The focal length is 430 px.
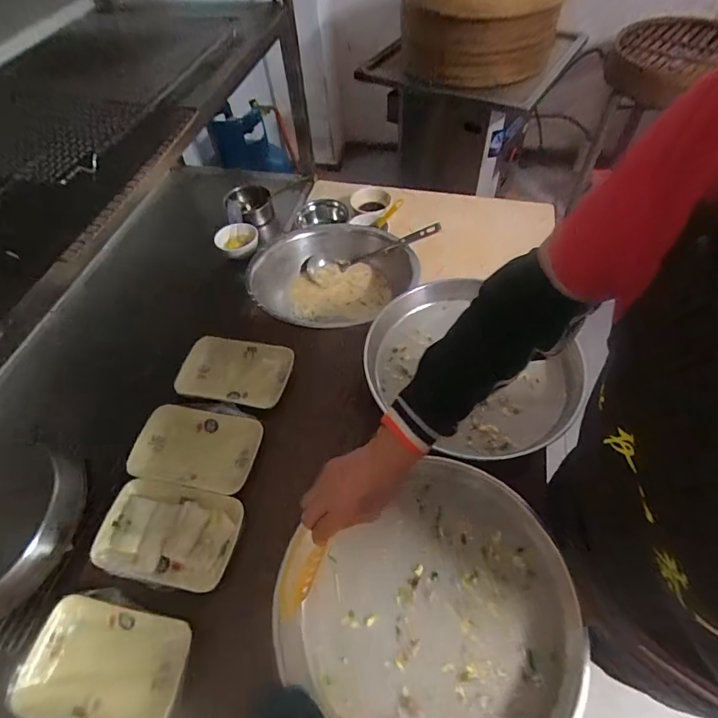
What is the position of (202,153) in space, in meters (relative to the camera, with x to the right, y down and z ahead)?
(-0.534, -0.701, 1.451)

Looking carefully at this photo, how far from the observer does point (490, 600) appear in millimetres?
529

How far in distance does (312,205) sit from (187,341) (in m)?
0.485

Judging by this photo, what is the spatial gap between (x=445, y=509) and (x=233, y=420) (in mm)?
346

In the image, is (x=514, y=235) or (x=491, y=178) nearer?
(x=514, y=235)

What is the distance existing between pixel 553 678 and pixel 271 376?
0.546 m

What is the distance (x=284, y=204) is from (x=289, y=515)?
2.945 ft

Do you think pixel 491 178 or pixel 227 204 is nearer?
pixel 227 204

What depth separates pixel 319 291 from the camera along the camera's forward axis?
1.004 metres

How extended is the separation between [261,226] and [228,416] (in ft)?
2.249

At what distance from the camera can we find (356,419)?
70.5 centimetres

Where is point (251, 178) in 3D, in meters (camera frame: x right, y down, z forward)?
(-0.316, -0.529, 1.248)

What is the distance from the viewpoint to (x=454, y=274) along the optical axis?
1.124 metres

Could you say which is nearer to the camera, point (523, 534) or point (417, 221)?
point (523, 534)

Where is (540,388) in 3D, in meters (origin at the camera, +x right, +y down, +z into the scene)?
(0.285, 0.046, 0.670)

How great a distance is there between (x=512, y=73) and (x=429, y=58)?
0.994ft

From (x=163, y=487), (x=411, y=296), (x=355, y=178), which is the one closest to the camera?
(x=163, y=487)

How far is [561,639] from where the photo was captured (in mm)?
492

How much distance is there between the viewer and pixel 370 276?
102.3 centimetres

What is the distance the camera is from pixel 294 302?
980 millimetres

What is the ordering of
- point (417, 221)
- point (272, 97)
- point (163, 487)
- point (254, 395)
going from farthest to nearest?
point (272, 97)
point (417, 221)
point (254, 395)
point (163, 487)

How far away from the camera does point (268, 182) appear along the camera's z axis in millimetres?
1263

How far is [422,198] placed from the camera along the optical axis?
115.3cm
